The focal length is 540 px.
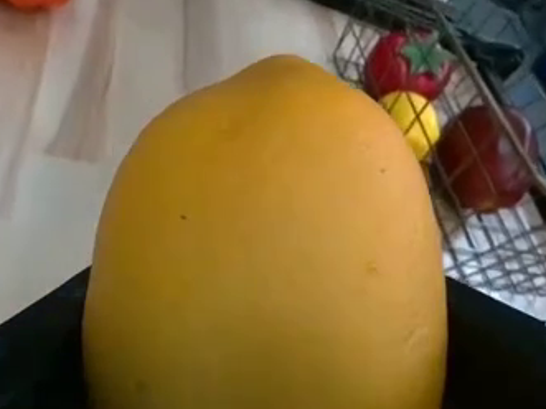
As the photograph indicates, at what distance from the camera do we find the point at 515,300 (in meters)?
0.43

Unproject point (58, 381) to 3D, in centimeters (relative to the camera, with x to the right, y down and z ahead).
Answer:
(-2.9, 2.4, 7.1)

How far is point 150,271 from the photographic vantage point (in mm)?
69

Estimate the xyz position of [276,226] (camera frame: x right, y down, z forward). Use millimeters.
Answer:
(0, 3, 68)

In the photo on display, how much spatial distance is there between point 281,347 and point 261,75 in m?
0.04

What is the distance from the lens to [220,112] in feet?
0.26

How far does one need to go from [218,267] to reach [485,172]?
0.40 metres

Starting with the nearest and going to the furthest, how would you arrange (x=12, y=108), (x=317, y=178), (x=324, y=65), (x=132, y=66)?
(x=317, y=178) < (x=12, y=108) < (x=132, y=66) < (x=324, y=65)

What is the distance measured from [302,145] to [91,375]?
4.4 centimetres

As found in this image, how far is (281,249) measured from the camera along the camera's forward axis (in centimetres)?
6.7

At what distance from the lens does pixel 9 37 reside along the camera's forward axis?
329mm

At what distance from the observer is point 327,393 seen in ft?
0.22

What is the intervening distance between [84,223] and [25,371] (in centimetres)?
23.0

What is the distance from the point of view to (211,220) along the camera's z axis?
69 mm

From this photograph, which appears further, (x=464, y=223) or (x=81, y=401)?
(x=464, y=223)

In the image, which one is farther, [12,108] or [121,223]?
[12,108]

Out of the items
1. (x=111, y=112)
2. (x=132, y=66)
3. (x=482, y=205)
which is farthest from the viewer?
(x=482, y=205)

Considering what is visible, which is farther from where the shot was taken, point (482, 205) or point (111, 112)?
point (482, 205)

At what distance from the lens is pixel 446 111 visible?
562 mm

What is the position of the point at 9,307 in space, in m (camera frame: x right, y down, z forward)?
(-0.121, 0.047, 0.236)

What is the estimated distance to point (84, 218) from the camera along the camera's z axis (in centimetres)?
28.2

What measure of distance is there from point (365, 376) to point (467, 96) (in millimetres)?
594
